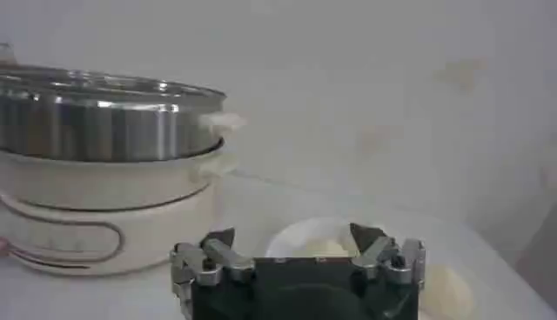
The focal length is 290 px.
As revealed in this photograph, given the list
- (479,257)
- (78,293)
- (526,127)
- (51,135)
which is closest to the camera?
(51,135)

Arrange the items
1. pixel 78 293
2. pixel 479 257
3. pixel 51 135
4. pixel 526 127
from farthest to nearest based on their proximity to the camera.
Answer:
pixel 526 127 → pixel 479 257 → pixel 78 293 → pixel 51 135

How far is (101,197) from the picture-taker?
1.007 ft

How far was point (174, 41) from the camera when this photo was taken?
699 mm

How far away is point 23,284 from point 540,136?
0.948 m

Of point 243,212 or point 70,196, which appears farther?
point 243,212

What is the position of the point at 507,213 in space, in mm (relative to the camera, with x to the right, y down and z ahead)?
(545, 118, 672)

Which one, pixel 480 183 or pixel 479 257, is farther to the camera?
pixel 480 183

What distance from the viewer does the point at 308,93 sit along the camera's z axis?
0.665 meters

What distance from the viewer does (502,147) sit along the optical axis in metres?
0.636

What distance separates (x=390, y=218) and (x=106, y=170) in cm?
51.3

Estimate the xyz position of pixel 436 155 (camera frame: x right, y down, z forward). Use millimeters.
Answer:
(365, -21, 660)

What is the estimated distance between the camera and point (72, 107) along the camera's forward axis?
0.892 feet

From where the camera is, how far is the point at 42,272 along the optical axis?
14.07 inches

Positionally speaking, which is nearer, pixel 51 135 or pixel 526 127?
pixel 51 135

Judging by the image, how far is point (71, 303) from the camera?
1.033ft

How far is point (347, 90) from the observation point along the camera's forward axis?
25.61 inches

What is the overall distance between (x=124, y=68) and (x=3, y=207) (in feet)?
1.729

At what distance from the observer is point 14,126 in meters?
0.276

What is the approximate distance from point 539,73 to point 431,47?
0.748ft

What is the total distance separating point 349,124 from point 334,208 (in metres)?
0.202

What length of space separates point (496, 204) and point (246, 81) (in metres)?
0.668

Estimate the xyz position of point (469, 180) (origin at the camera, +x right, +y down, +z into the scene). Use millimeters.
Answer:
(446, 39, 664)
